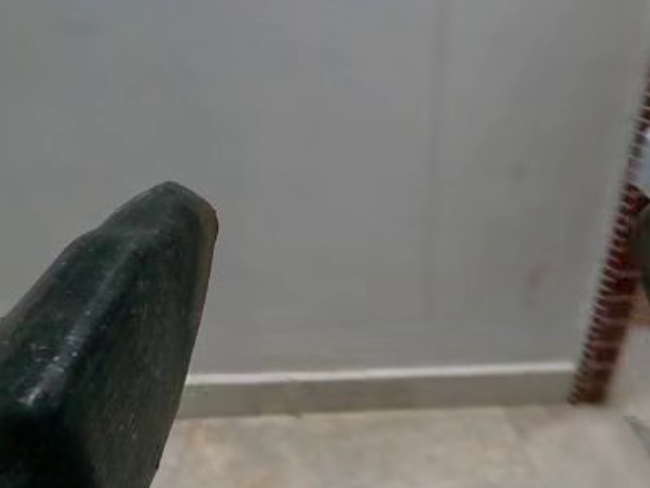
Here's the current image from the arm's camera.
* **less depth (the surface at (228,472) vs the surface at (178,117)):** The surface at (178,117).
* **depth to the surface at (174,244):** 85 mm.
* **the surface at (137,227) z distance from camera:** 81 mm.
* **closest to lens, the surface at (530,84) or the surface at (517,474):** The surface at (530,84).
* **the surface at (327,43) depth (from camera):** 843 mm.
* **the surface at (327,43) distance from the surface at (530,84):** 282 mm.
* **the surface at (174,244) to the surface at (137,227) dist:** 5 mm.
